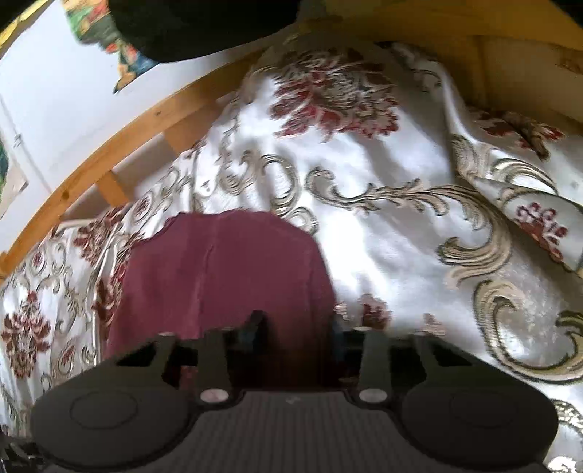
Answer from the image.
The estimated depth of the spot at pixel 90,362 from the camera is 26.7 centimetres.
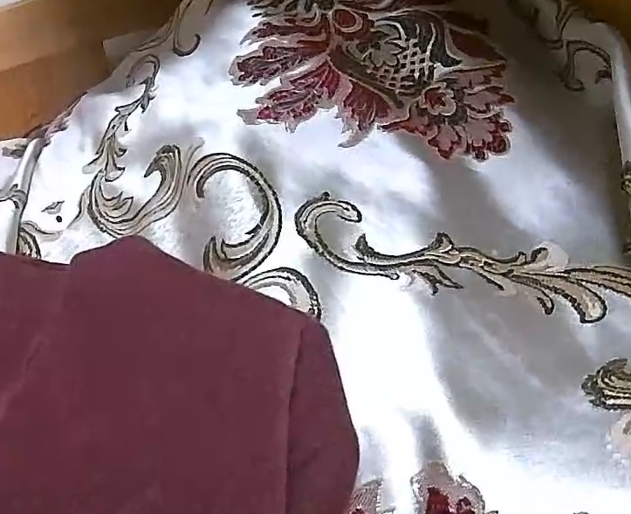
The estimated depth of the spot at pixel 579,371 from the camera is 17.6 centimetres.
